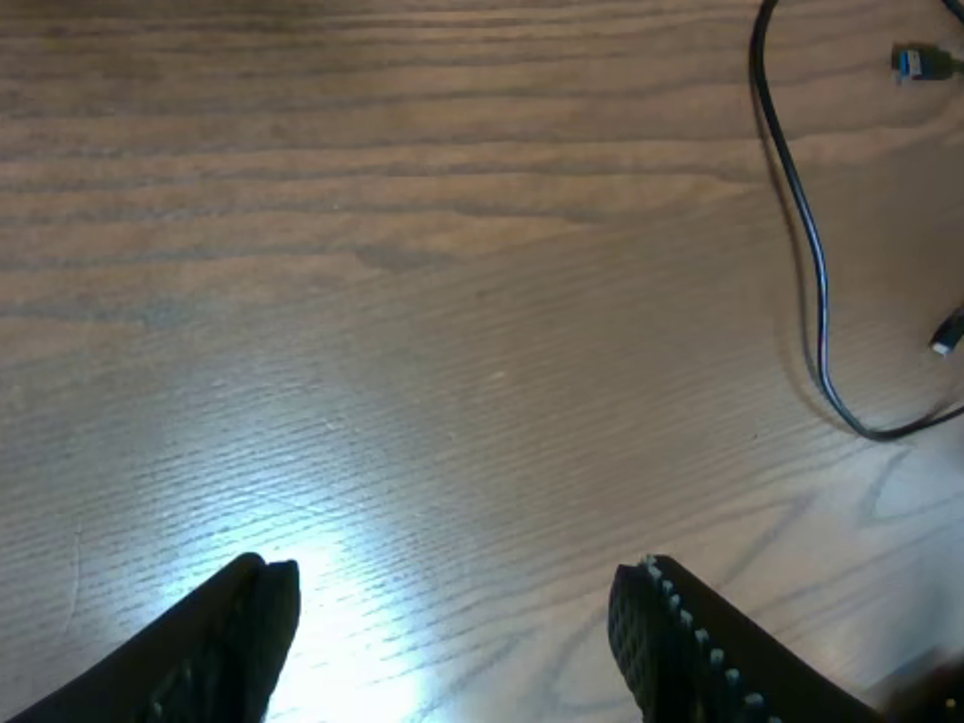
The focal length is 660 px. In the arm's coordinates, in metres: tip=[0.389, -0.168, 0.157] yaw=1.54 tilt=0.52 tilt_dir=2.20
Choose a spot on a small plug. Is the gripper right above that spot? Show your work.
Small plug: pixel (922, 61)
Where the gripper would land: (271, 392)
Gap right in the image ~ 0.344 m
Gap up in the image ~ 0.161 m
Image right, in the arm's axes = (cos(yaw), sin(yaw)) = (cos(1.54), sin(1.54)) = (0.031, 1.000)
Image up, in the arm's axes = (-sin(yaw), cos(yaw)) = (-1.000, 0.031)
Move = gap right * image right + gap up * image up = 0.344 * (0.031, 1.000) + 0.161 * (-1.000, 0.031) = (-0.150, 0.349) m
New position = tip + move = (0.389, -0.168) + (-0.150, 0.349) = (0.239, 0.181) m
Distance to move = sqrt((-0.150)**2 + 0.349**2) = 0.380 m
Lined up (within 0.02 m)? 0.380 >= 0.02, so no
